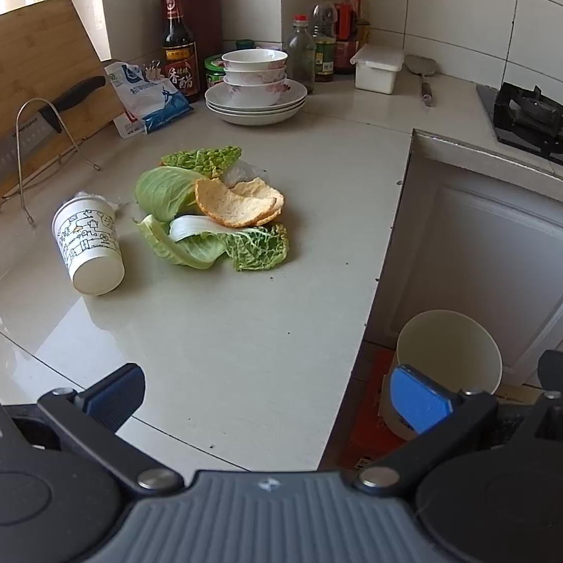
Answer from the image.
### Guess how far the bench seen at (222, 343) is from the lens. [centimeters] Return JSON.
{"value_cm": 31.7}

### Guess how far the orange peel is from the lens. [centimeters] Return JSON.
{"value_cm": 41.7}

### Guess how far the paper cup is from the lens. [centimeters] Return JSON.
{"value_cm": 32.4}

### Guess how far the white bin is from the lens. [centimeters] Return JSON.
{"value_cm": 84.6}

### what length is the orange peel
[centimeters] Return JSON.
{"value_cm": 9.5}

